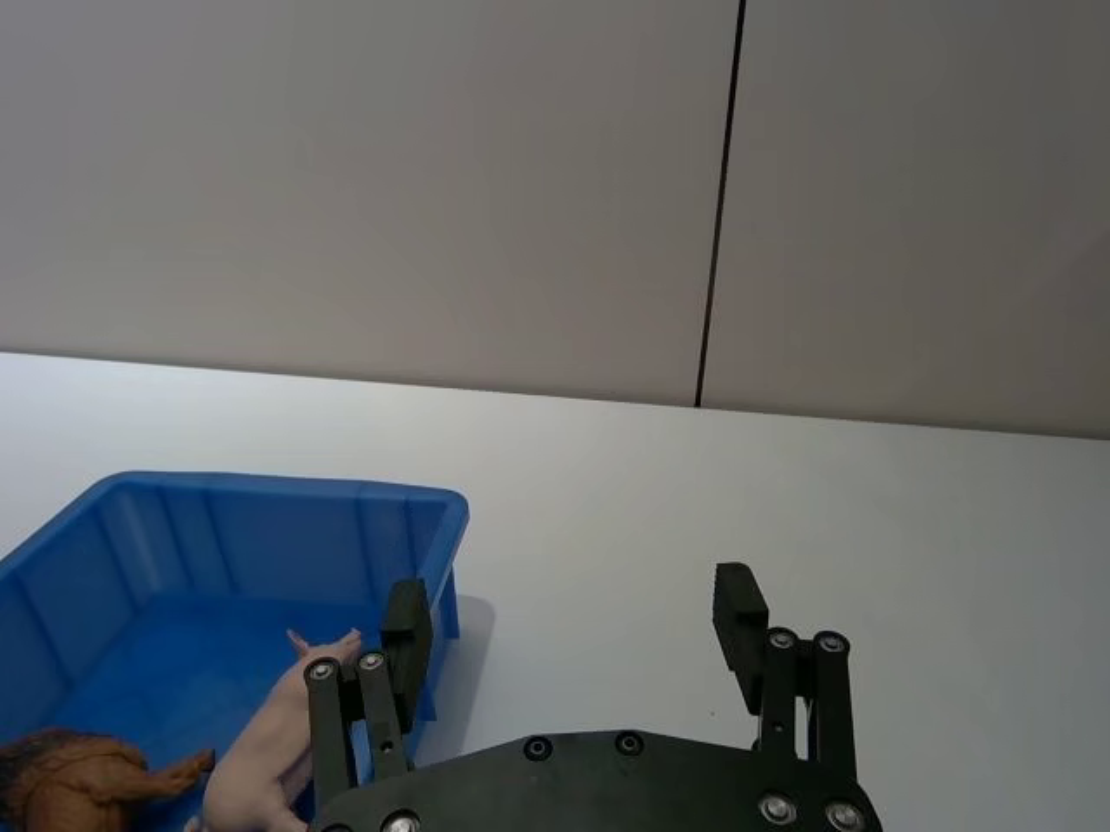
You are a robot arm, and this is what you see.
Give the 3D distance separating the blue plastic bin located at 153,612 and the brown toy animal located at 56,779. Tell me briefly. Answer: 12 centimetres or so.
